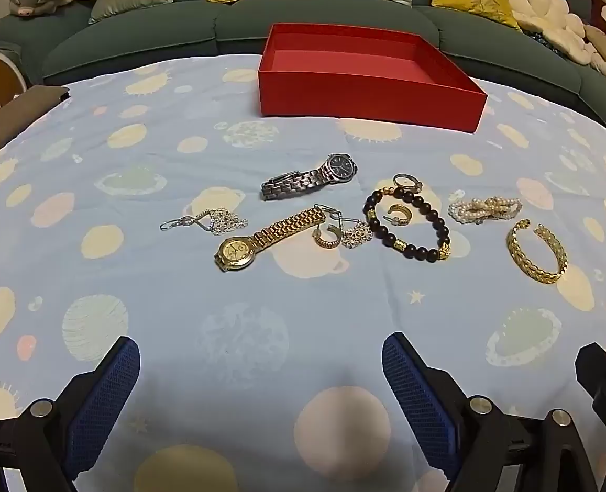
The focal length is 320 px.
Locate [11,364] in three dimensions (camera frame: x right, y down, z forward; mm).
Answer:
(-184, 77, 134)

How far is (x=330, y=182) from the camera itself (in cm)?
24.6

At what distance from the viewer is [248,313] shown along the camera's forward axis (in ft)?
0.571

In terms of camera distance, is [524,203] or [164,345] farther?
[524,203]

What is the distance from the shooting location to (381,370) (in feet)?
0.510

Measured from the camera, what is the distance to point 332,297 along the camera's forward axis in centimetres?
18.2

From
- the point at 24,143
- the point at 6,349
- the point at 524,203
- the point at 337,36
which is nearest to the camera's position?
the point at 6,349

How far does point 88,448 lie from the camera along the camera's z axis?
2.37 inches

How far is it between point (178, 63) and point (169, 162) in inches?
11.02

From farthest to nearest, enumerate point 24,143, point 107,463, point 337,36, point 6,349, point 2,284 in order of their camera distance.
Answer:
point 337,36 > point 24,143 > point 2,284 > point 6,349 > point 107,463

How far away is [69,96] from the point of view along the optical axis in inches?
15.47

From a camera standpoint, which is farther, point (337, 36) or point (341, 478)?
point (337, 36)

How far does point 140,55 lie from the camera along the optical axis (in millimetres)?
814

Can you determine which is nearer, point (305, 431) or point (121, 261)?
point (305, 431)

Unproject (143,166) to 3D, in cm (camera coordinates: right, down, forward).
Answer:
(-14.0, -7.2, 25.7)

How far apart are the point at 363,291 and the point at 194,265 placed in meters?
0.104

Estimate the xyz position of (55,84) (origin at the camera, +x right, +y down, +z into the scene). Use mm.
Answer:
(-901, -626, 837)

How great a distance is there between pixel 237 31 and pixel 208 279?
0.918 m

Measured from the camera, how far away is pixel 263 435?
0.132 m

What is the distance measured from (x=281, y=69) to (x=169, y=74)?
16.3 cm

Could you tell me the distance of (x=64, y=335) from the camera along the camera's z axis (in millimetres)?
153

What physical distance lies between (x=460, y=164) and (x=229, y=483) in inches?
11.79

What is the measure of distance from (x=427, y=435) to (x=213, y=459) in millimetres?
100
